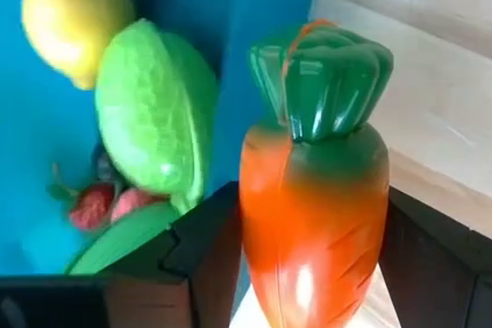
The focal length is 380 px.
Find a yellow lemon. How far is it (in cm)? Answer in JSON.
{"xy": [76, 5], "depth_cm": 14.3}
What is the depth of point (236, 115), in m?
0.14
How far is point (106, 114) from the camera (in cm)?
14.3
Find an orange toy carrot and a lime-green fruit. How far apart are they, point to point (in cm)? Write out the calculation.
Orange toy carrot: pixel (313, 159), depth ≈ 8.1 cm
Lime-green fruit: pixel (156, 87), depth ≈ 13.6 cm
Gap across the image ≈ 5.5 cm
Depth gap = 13.6 - 8.1 = 5.5 cm
Straight-line distance = √(gap across the image² + depth gap²) = √(5.5² + 5.5²) = 7.8 cm
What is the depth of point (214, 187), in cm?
14.3
